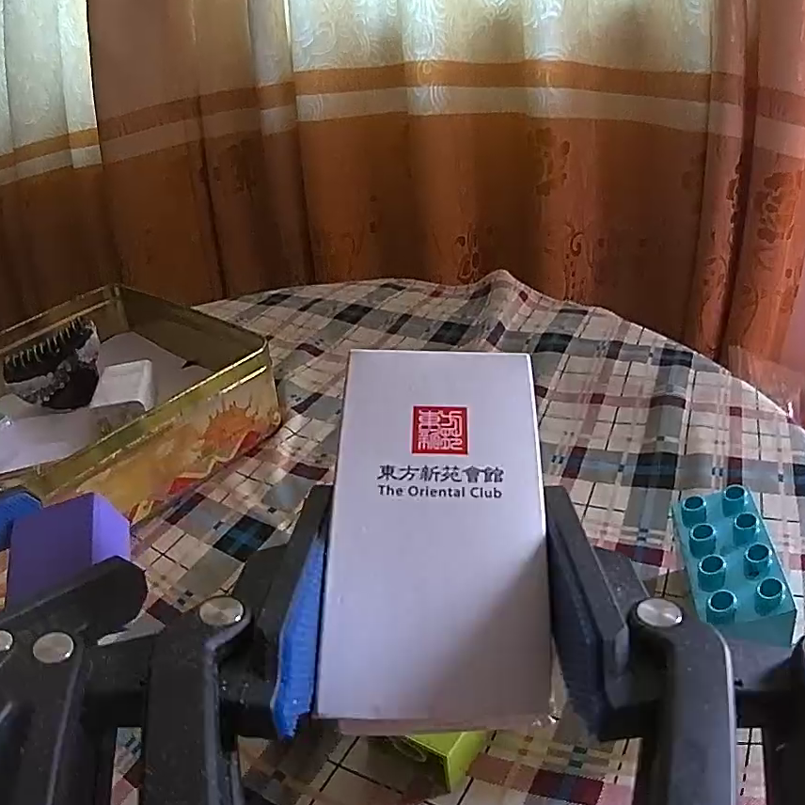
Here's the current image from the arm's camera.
1. From this view, does the white box at <435, 636> appear narrower than 17 mm?
Options: Yes | No
No
2. In relation to the white box at <435, 636>, is the teal studded brick at <738, 581> right or left in the image?
Options: right | left
right
3. What depth direction, closer to the camera or farther from it, takes the white box at <435, 636> to the teal studded brick at <738, 581>?
Options: closer | farther
farther
